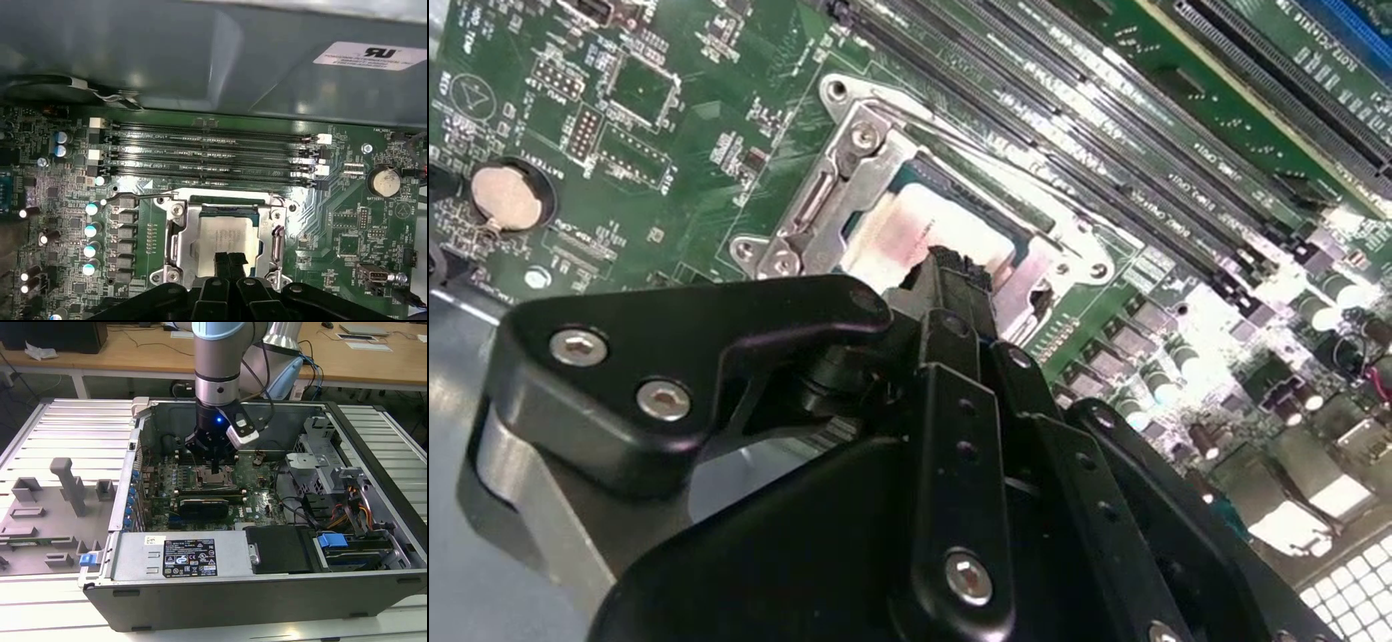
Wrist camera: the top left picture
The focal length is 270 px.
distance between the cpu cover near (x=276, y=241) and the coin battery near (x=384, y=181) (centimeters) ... 8.9
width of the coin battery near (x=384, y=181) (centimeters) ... 2.4
